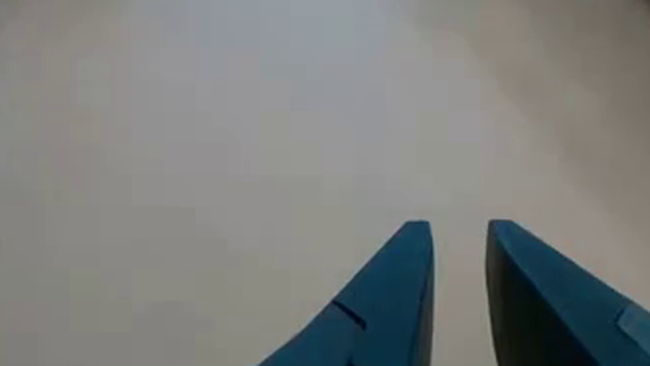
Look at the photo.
Seen from the camera, the surface at x=95, y=307 lies at a depth of 12.6 inches.
Measured from the camera, the surface at x=303, y=198 is 13.0 inches away.
The range from the camera to the surface at x=245, y=52 is 14.5 inches.
Measured in 3D, the distance from the surface at x=303, y=198 to the surface at x=62, y=80 is 6.0 inches.
The camera's distance to the surface at x=38, y=82 comes out to 14.7 inches.
The surface at x=123, y=105 is at a depth of 14.2 inches.
The distance from the camera to the surface at x=145, y=258 is 12.9 inches.
